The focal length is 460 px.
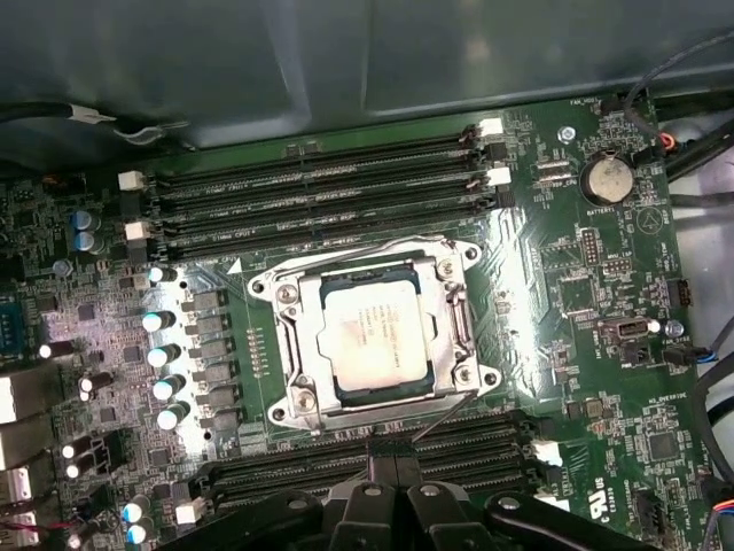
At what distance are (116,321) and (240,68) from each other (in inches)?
4.75

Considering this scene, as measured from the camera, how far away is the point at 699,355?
0.632 feet

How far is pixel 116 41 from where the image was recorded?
11.9cm

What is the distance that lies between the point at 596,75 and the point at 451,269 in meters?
0.101

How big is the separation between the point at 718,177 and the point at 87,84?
27.5cm

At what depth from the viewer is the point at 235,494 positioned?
192 mm

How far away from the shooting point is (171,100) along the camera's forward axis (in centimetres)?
15.8

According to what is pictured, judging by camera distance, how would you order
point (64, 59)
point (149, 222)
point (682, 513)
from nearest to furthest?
point (64, 59), point (149, 222), point (682, 513)

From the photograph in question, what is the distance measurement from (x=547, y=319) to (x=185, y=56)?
17.3 cm

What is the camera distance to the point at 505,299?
0.202 meters

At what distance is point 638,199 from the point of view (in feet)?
0.675

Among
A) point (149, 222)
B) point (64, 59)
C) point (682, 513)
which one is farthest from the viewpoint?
point (682, 513)

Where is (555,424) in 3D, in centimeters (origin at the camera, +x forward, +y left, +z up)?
(20.3, -8.6, -6.4)

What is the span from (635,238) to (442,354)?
10.4 cm

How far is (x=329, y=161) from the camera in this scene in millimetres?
196

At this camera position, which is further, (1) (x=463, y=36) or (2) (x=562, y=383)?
(2) (x=562, y=383)

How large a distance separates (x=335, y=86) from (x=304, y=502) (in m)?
0.134

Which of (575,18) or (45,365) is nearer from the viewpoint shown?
(575,18)

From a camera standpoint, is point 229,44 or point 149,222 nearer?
point 229,44

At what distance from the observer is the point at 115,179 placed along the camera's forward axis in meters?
0.196

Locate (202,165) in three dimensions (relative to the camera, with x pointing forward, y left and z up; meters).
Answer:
(0.197, 0.070, 0.050)

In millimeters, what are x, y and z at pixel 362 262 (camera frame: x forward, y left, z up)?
(197, 1, 8)

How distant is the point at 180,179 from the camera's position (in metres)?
0.193
